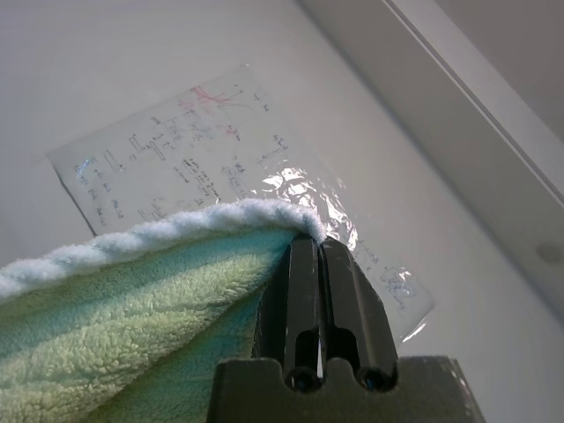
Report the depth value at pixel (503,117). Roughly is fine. Depth: 45 inches.
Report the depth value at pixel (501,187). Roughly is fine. Depth: 49 inches.
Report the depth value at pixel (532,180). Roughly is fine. Depth: 46 inches.
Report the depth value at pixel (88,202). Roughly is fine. Depth: 40 inches.
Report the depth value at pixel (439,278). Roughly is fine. Depth: 50 inches.
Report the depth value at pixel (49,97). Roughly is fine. Depth: 42 inches.
